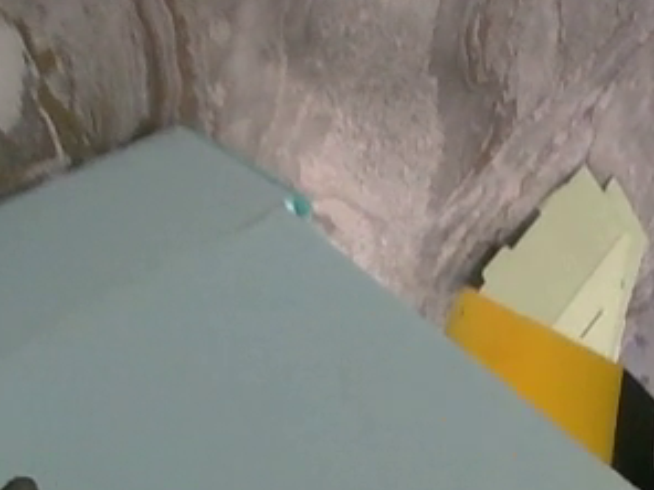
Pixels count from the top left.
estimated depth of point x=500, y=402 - 6 inches.
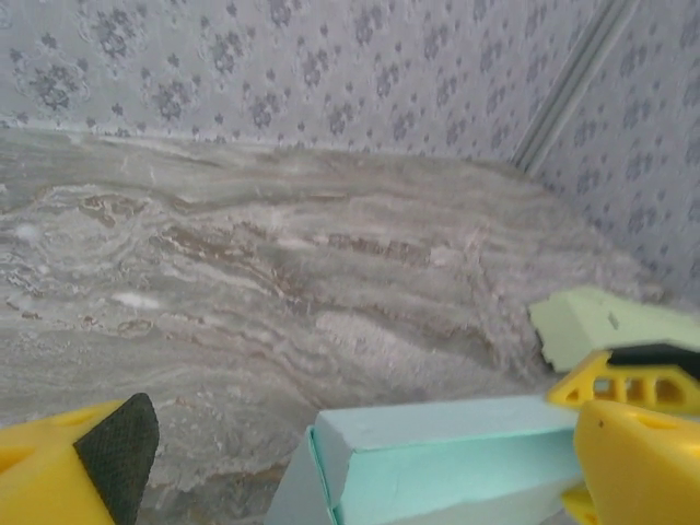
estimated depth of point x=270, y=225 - 17 inches.
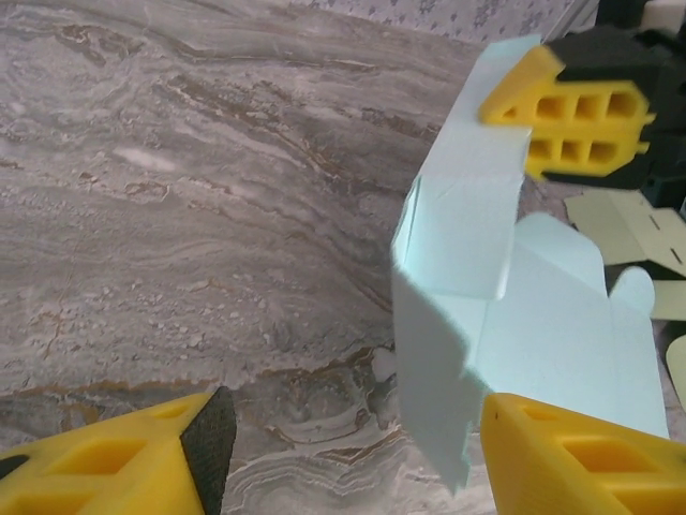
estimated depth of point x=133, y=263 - 8 inches.
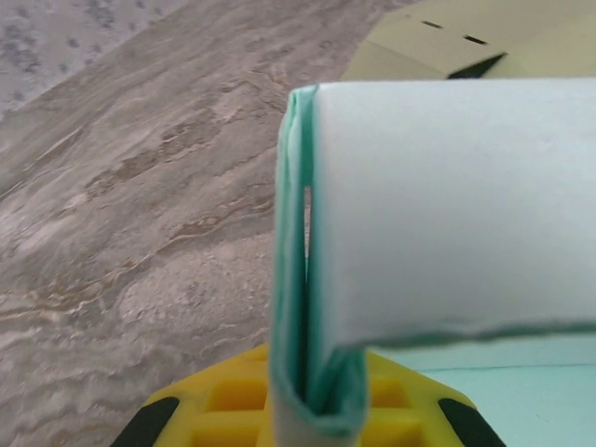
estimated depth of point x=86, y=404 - 7 inches.
